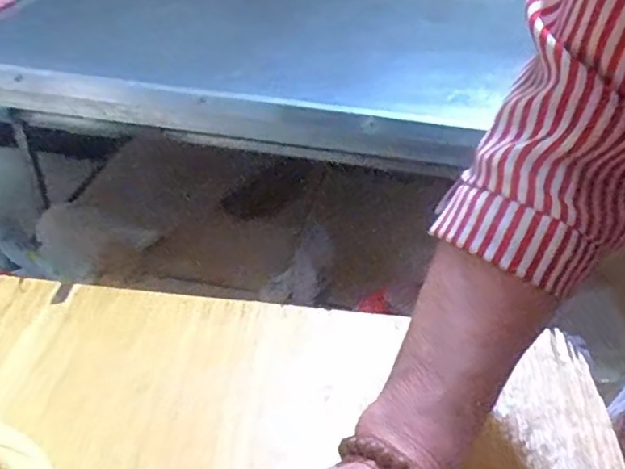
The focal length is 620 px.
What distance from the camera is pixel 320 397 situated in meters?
0.397

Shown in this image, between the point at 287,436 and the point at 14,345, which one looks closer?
the point at 287,436

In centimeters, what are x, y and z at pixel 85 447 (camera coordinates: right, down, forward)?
(-13.1, 12.3, 35.9)

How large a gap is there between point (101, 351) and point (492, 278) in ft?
0.884

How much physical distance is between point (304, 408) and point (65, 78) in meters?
0.543

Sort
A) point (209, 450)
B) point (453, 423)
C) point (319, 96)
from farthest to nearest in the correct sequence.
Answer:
point (319, 96)
point (209, 450)
point (453, 423)

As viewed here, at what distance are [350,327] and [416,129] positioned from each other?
32.4cm

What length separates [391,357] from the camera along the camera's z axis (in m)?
0.426

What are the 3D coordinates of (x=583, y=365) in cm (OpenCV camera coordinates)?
(18.7, 9.0, 42.5)

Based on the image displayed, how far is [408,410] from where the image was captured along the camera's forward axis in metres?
0.281

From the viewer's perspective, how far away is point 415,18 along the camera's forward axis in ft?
3.213

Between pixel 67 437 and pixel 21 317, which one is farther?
pixel 21 317

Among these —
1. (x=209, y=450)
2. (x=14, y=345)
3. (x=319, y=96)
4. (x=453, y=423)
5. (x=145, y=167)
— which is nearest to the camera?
(x=453, y=423)

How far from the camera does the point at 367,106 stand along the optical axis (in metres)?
0.701

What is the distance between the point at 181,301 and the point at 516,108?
0.893ft

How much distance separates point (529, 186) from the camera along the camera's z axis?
291 mm

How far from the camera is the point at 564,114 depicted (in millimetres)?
287

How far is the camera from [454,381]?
28.0cm

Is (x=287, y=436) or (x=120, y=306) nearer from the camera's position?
(x=287, y=436)

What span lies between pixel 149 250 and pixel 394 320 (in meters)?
1.083

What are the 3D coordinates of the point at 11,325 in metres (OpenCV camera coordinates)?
(-0.210, 0.064, 0.437)

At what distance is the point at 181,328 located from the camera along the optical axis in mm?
442

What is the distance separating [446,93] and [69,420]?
0.543m
